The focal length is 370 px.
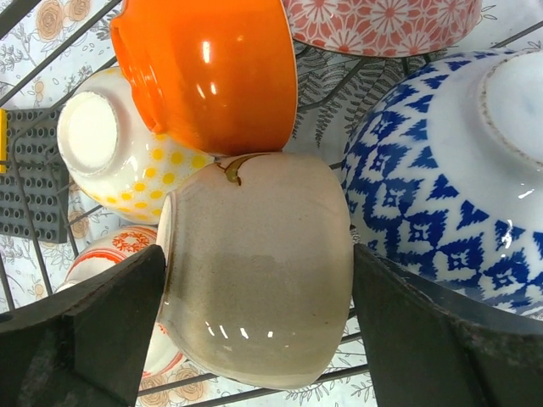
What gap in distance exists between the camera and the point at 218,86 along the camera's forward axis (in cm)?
14.5

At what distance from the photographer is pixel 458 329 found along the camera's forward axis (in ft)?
0.226

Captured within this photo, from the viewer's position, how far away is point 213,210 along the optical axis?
0.139m

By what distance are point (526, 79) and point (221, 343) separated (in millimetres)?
134

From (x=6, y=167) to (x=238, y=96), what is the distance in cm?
33.2

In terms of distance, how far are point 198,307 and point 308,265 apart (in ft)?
0.140

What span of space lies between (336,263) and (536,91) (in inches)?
3.32

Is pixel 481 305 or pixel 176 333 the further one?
pixel 176 333

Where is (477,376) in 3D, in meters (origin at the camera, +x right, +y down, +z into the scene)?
(0.035, 0.030, 0.063)

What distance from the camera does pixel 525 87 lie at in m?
0.119

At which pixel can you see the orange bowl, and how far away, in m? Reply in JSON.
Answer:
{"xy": [217, 69], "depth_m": 0.142}

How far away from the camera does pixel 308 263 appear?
0.130 meters

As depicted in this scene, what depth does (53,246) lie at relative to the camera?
0.348 meters

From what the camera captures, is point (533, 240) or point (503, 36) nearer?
point (533, 240)

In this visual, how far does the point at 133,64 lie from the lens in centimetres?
15.7

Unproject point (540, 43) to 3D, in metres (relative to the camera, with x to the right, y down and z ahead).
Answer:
(0.144, -0.085, 0.200)

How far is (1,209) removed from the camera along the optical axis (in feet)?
1.184

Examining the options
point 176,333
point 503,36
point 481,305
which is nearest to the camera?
point 481,305
